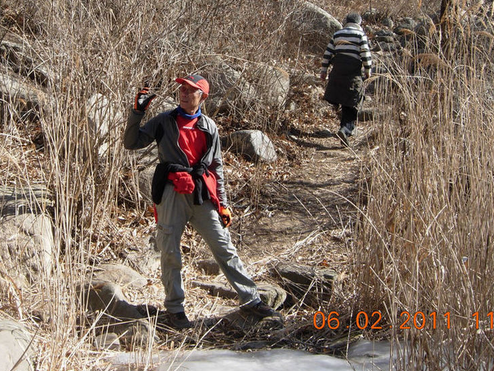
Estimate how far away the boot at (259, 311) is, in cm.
520.0
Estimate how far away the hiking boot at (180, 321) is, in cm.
515.0
